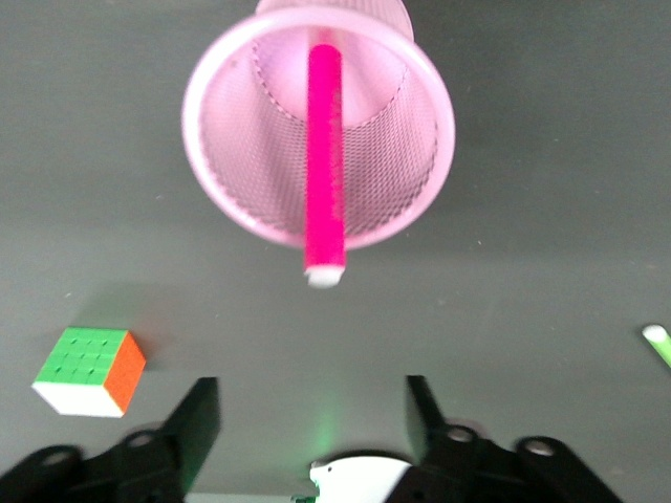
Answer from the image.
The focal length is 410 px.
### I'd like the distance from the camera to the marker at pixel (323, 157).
approx. 15.3cm

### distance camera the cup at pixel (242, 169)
approx. 16.8cm

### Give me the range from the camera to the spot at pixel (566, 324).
approx. 35.8cm

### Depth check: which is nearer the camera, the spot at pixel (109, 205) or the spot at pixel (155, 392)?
the spot at pixel (109, 205)

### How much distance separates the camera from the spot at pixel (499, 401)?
approx. 46.5cm

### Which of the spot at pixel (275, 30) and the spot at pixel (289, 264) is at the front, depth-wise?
the spot at pixel (275, 30)

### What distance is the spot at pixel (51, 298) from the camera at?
approx. 35.6cm

